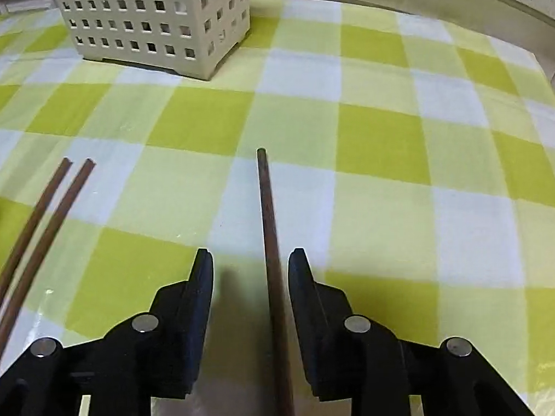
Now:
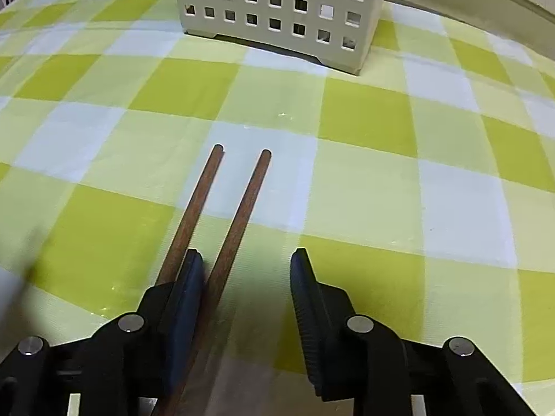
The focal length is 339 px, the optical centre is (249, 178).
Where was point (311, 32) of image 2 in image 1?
[160, 48]
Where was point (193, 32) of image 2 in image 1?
[88, 57]
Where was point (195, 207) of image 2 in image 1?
[43, 207]
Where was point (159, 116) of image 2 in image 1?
[42, 137]
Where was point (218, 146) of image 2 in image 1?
[70, 159]
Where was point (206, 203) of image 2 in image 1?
[50, 204]
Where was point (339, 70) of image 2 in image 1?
[192, 77]
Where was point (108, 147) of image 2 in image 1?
[6, 163]
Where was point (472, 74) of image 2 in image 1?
[351, 61]
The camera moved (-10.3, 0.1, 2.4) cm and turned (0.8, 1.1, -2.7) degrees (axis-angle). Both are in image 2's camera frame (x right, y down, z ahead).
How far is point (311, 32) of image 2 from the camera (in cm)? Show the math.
Same point in image 1: (160, 48)
Lens distortion: too large to triangulate
Depth ≈ 20.0 cm
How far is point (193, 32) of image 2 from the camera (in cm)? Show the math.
Same point in image 1: (88, 57)
Lens distortion: too large to triangulate
Depth ≈ 24.4 cm
